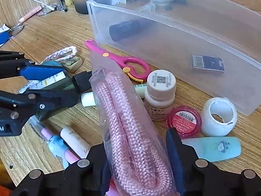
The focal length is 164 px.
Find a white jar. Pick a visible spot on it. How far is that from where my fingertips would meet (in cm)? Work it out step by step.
Where the fingertips would meet: at (141, 137), depth ≈ 12.9 cm
White jar: at (160, 94), depth ≈ 13.8 cm
Ahead = object depth - fingertip depth = 13.8 - 12.9 = 0.9 cm
Right of the fingertips ≈ 1.6 cm
Down from the fingertips ≈ -3.5 cm
Distance = sqrt(ahead^2 + right^2 + down^2) = sqrt(0.9^2 + 1.6^2 + (-3.5)^2) = 4.0 cm
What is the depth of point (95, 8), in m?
0.200
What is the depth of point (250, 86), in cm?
13.9
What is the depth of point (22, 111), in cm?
10.4
